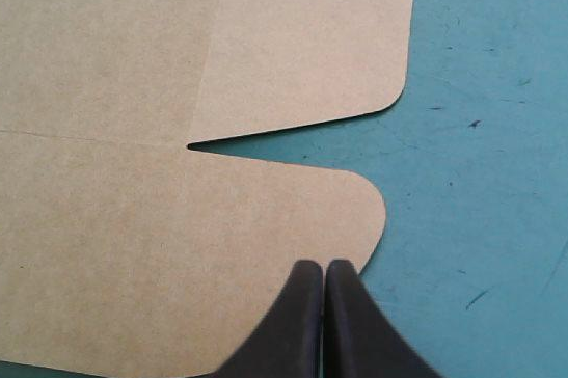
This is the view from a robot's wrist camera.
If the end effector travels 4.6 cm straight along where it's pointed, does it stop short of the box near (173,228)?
Yes
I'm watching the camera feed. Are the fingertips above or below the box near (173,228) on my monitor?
Below
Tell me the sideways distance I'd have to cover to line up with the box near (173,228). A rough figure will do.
Left 6 cm
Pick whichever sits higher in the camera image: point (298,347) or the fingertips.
The fingertips
